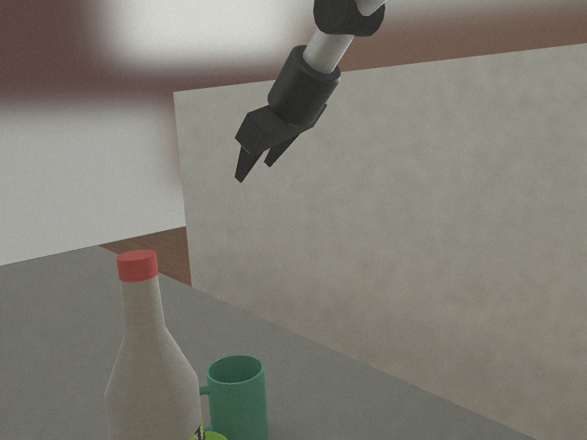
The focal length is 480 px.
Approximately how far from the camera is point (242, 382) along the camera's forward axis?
56.9cm

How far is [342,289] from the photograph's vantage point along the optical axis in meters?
1.28

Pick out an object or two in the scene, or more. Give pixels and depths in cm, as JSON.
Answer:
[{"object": "bottle", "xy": [150, 364], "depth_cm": 37.7}, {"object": "mug", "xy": [237, 400], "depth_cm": 57.1}]

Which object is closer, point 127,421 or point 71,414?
point 127,421

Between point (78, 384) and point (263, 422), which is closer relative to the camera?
point (263, 422)

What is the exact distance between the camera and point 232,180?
155.7cm

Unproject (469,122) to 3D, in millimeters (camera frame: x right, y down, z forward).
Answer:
(341, -190, 938)

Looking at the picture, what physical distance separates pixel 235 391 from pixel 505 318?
62.3 centimetres

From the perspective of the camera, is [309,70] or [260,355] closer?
[309,70]

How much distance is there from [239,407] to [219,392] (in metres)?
0.03

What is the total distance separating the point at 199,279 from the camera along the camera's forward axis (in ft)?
6.02

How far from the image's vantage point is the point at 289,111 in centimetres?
58.3

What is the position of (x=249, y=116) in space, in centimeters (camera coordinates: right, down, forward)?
(-5.2, -12.2, 57.1)

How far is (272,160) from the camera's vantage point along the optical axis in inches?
28.12

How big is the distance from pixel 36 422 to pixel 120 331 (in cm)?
28.4

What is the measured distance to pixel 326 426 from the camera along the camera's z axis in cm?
63.5

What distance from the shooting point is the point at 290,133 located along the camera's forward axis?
25.02 inches

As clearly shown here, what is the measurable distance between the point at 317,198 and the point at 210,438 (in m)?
0.82
